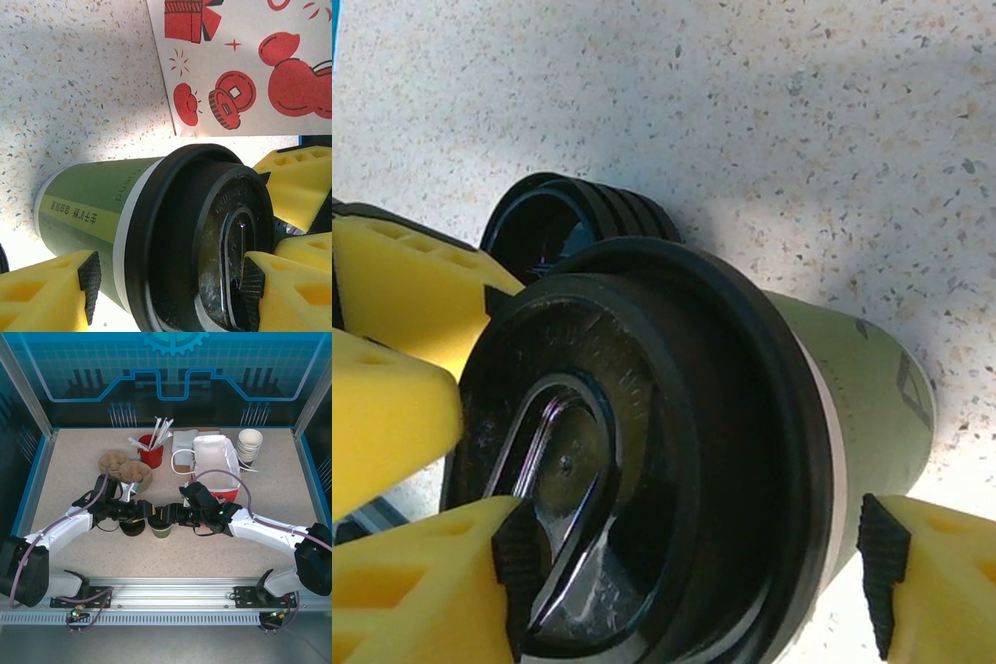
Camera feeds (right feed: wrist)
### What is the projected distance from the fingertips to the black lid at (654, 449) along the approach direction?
0.8 cm

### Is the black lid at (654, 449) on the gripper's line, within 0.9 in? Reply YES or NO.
YES

